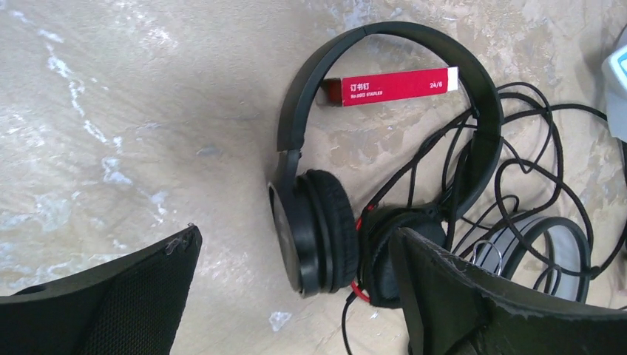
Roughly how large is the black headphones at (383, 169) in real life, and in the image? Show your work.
Physical size ≈ 16.3 cm
Opposite edges: (364, 289), (408, 22)
Size in the image = √((408 - 364)² + (289 - 22)²) = 271 px
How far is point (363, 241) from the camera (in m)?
0.202
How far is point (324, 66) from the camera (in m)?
0.164
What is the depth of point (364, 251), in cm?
20.0
